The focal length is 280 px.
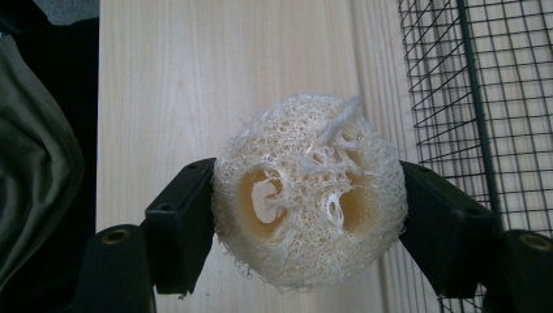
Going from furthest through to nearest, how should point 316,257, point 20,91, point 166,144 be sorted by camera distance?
point 20,91, point 166,144, point 316,257

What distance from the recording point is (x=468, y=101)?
0.209 meters

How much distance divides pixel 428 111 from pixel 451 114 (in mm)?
17

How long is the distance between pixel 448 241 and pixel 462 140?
0.171 meters

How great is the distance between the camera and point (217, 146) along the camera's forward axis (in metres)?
0.220

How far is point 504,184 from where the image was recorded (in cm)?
19.8

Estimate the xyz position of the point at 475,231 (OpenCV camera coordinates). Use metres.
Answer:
(0.045, 0.017, 0.063)

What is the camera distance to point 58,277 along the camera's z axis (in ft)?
1.043

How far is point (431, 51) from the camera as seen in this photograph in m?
0.217

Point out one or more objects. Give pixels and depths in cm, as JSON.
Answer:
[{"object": "loofah sponge", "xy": [307, 226], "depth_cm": 7.2}]

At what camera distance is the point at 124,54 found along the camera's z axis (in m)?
0.239

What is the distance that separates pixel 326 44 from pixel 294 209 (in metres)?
0.187

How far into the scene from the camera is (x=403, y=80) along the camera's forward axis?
216 millimetres

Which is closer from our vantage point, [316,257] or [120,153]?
[316,257]

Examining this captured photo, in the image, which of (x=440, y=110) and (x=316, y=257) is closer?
(x=316, y=257)

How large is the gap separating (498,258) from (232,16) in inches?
9.37

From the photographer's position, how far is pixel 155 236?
6.5 centimetres

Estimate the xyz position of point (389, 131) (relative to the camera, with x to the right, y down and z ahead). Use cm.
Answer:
(8.5, -1.9, 21.1)
